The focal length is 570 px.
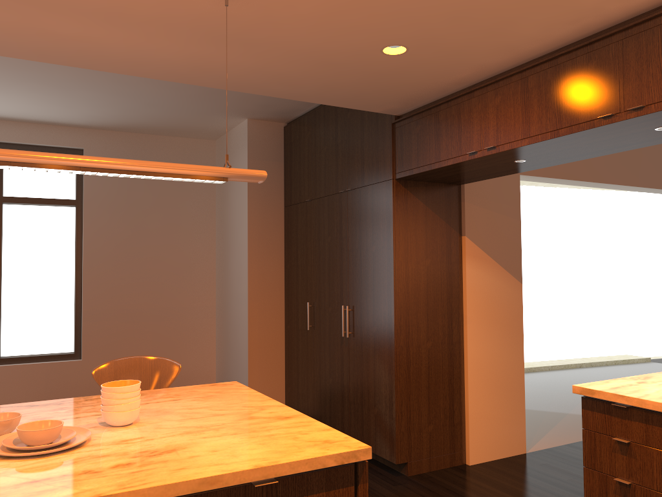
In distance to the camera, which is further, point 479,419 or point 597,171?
point 597,171

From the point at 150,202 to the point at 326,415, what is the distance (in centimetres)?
303

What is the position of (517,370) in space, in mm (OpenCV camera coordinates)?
(1497, 978, 4603)

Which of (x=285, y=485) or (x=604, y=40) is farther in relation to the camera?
(x=604, y=40)

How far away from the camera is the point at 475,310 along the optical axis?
4.42 meters

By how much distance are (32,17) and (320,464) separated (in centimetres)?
225

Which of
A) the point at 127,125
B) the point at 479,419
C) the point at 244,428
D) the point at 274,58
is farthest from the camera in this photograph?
the point at 127,125

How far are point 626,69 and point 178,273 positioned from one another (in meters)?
4.97

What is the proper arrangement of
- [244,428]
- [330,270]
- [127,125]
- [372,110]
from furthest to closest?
[127,125] → [330,270] → [372,110] → [244,428]

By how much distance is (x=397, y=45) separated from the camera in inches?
113

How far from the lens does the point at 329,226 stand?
16.3 ft

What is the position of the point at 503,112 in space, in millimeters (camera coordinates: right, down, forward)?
(971, -764, 3220)

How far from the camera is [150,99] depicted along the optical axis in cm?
504

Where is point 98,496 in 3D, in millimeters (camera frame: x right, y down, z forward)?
(-575, 612, 1418)

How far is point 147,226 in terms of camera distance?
6241 millimetres

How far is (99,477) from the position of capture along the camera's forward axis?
1550 mm

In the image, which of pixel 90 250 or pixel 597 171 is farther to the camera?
pixel 90 250

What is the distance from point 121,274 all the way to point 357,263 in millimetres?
2889

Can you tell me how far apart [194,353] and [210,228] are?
4.64ft

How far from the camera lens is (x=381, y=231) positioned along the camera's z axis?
4267 millimetres

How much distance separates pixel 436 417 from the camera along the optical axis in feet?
13.9

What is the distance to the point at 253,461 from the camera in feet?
5.47

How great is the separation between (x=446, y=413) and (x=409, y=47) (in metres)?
2.69
